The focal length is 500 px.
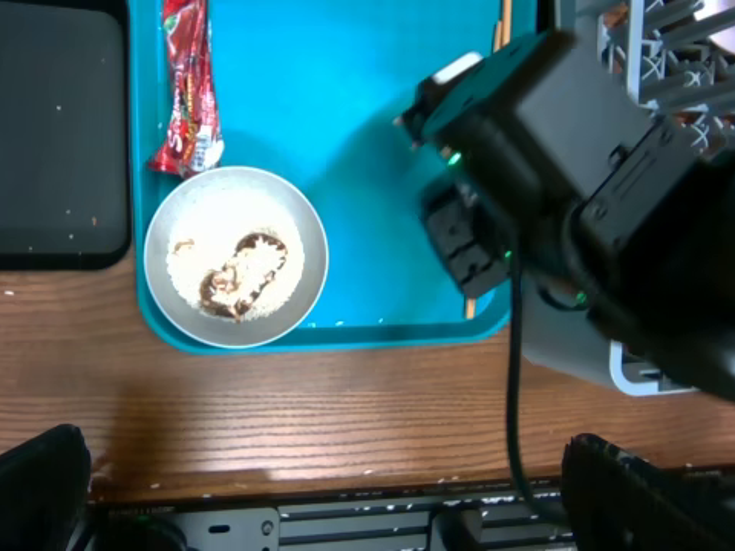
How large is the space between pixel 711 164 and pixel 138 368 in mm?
353

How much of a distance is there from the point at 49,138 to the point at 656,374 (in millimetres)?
461

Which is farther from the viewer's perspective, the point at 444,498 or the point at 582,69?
the point at 444,498

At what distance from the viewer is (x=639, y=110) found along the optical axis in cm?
18.1

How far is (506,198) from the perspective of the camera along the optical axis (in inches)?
8.02

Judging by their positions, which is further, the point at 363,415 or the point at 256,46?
the point at 363,415

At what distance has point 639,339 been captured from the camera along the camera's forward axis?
176mm

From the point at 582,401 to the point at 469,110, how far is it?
1.213 feet

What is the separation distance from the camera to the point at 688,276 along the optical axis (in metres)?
0.165

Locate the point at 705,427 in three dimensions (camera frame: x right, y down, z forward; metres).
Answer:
(0.333, 0.151, 0.515)

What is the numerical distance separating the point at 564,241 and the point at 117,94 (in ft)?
0.990

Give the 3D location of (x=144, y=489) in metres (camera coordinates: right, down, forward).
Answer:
(-0.169, 0.162, 0.362)

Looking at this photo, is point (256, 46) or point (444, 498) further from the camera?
point (444, 498)

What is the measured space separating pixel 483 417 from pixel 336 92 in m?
0.297

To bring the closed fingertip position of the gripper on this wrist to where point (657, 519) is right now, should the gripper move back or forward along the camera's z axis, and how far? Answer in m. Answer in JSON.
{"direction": "back", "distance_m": 0.022}

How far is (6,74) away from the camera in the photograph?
1.012 feet

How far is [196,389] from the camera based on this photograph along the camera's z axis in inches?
14.43

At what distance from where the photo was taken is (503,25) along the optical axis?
0.408m

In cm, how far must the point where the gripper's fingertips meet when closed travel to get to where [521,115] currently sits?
13.0

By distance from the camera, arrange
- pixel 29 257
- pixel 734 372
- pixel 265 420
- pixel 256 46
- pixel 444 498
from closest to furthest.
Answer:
pixel 734 372, pixel 29 257, pixel 256 46, pixel 265 420, pixel 444 498

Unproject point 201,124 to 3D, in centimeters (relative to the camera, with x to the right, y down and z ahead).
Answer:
(-10.7, -9.7, 31.4)

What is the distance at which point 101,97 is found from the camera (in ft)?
1.070

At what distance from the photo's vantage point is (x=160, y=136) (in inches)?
13.23

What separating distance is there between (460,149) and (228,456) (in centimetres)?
30.0

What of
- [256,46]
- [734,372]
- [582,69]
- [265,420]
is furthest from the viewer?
[265,420]

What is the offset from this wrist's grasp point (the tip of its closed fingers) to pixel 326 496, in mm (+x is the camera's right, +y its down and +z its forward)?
(-24, 143, 301)

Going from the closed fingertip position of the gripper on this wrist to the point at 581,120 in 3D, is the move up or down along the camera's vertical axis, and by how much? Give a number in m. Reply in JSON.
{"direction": "up", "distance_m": 0.087}
